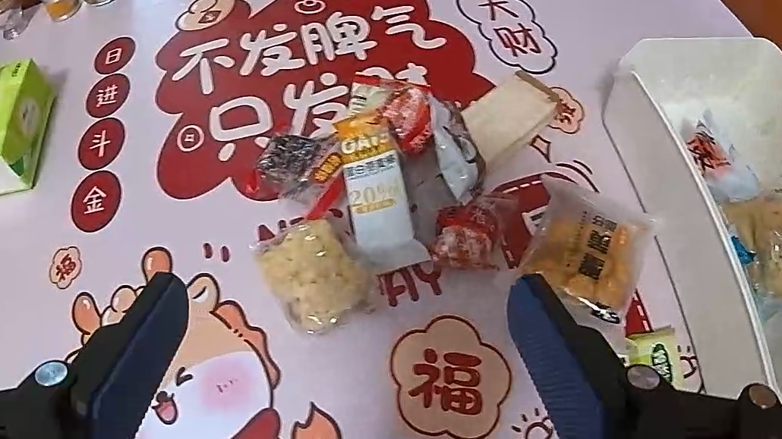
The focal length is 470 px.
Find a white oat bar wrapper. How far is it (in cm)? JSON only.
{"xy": [376, 196], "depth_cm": 33.4}
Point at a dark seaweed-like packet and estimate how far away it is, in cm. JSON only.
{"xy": [289, 162], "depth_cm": 36.2}
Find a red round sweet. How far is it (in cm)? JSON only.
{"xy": [468, 238], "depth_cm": 30.9}
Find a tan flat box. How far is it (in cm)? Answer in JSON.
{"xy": [513, 120], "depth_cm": 38.7}
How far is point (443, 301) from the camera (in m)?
0.31
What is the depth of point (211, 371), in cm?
29.3
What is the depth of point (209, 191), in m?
0.38
